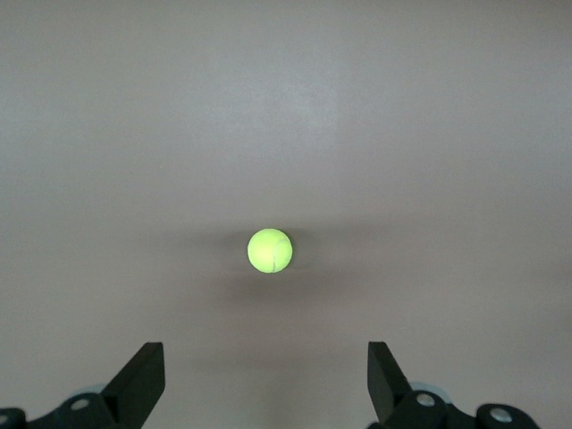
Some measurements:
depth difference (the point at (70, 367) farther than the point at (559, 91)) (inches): 3.3
